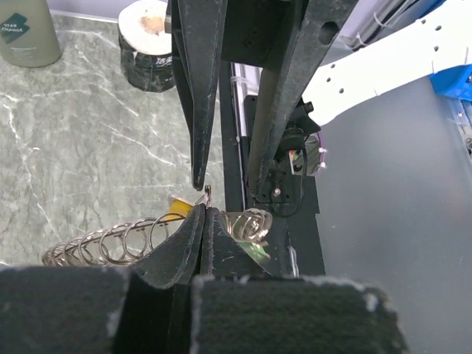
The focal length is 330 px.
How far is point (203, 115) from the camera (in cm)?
13.8
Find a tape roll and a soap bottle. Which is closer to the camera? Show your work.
Tape roll: pixel (144, 41), depth ~ 45.5 cm
Soap bottle: pixel (10, 3), depth ~ 40.5 cm
Comparison: 40.5 < 45.5
Answer: soap bottle
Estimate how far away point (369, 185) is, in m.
0.581
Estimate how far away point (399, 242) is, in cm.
55.1
